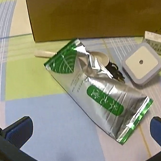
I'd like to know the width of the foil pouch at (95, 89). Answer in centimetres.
It measures about 7.9 cm.
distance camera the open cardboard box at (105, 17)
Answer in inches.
13.9 in, roughly.
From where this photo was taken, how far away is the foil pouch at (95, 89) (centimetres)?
Depth: 26.8 cm.
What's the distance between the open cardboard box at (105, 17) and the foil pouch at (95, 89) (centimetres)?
I'd say 16.5 cm.
